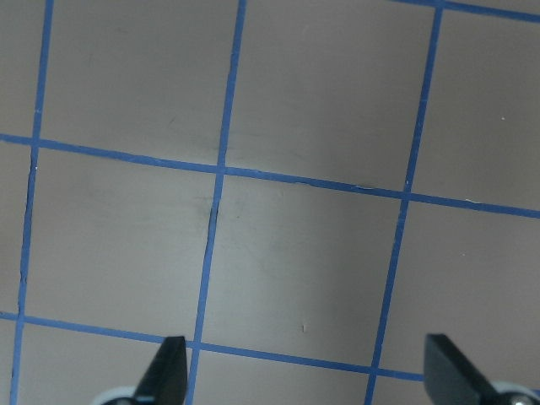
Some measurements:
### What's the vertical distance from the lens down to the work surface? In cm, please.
About 50 centimetres.

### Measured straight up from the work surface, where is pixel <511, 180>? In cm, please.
About 0 centimetres.

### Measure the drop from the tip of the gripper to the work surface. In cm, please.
About 35 centimetres.

